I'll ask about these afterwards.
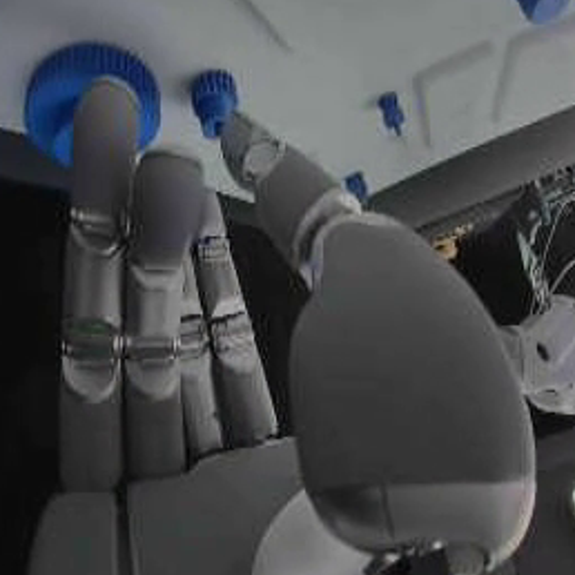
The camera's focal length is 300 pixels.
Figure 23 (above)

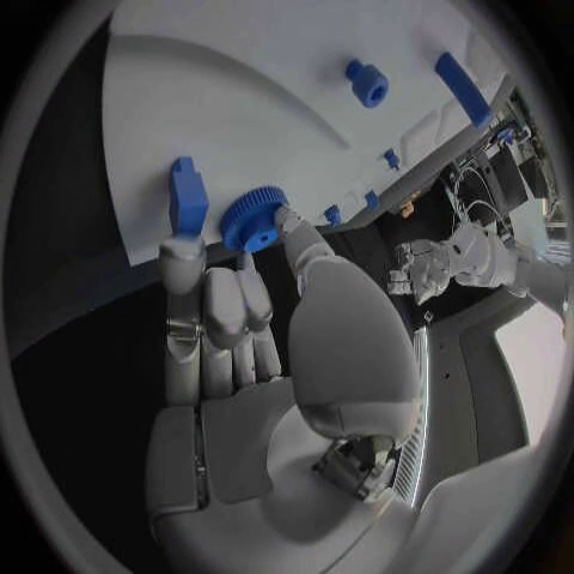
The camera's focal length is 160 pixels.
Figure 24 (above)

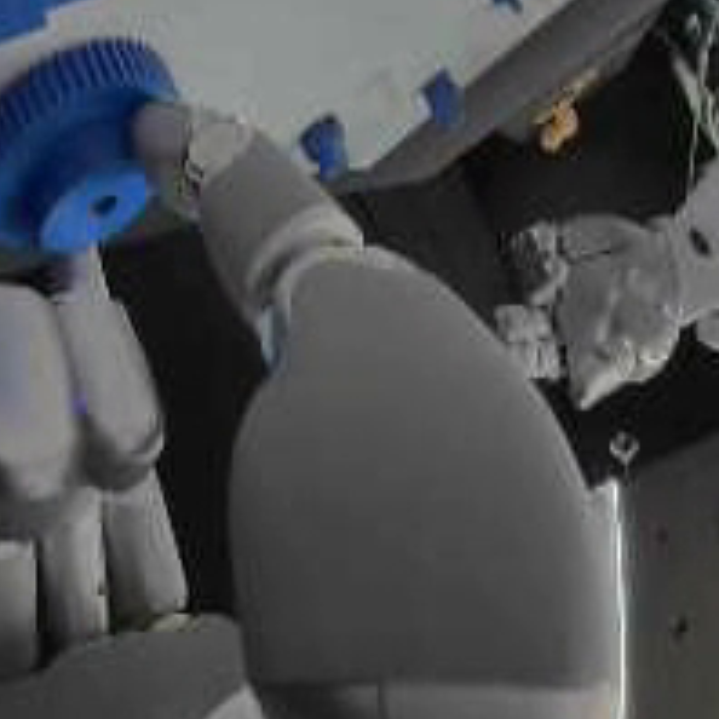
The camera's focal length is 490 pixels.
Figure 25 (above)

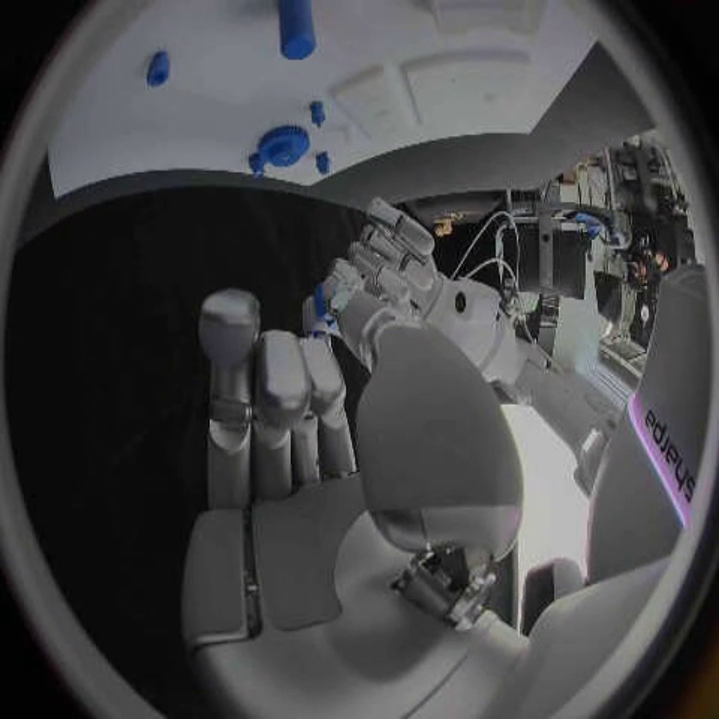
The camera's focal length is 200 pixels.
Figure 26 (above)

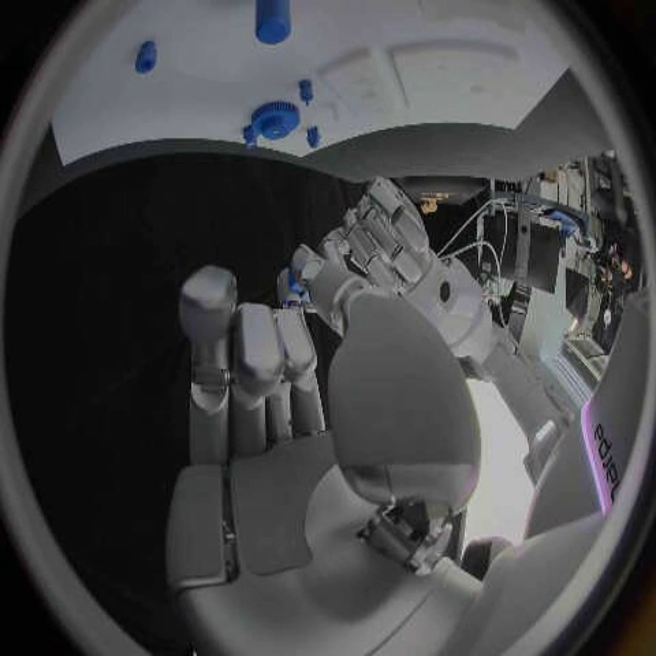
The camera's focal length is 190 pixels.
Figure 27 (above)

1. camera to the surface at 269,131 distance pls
17.9cm
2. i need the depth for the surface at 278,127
17.7cm
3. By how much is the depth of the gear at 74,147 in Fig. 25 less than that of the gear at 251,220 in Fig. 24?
2.1cm
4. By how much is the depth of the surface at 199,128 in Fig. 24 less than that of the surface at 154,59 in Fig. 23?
5.1cm
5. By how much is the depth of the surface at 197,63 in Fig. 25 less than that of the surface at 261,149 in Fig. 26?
3.5cm
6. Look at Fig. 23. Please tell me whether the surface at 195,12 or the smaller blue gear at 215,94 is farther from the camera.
The smaller blue gear at 215,94
